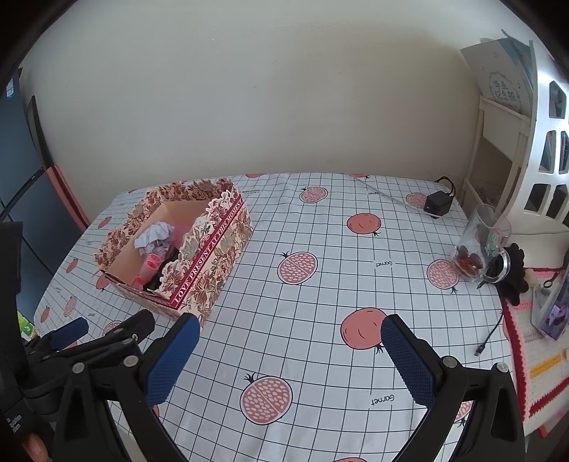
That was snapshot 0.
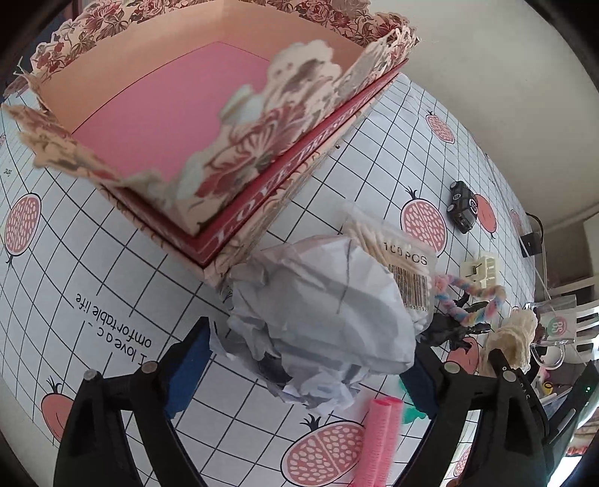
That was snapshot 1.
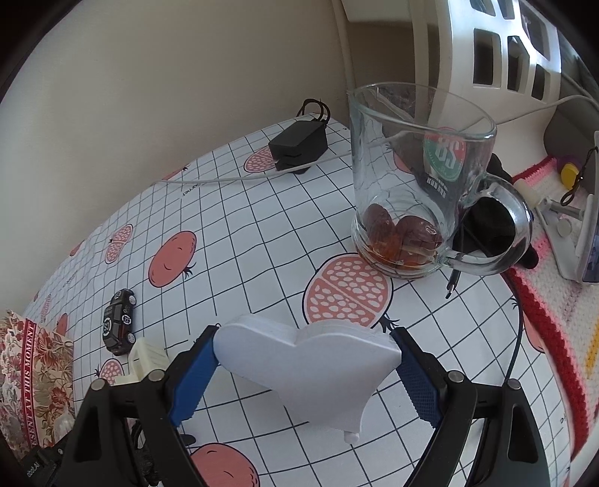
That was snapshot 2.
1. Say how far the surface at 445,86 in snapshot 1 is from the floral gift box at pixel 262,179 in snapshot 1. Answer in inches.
20.6 inches
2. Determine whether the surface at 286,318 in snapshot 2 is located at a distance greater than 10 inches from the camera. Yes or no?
no
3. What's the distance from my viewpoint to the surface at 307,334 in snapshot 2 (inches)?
3.7 inches
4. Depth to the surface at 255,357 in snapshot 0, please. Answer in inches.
10.7 inches
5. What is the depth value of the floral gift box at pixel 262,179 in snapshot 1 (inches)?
2.3 inches
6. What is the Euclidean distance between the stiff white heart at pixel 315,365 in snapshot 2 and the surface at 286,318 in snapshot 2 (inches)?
2.8 inches
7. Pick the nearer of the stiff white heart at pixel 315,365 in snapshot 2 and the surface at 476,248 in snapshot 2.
the stiff white heart at pixel 315,365 in snapshot 2
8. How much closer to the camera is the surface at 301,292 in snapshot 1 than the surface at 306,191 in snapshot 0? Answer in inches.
17.6 inches
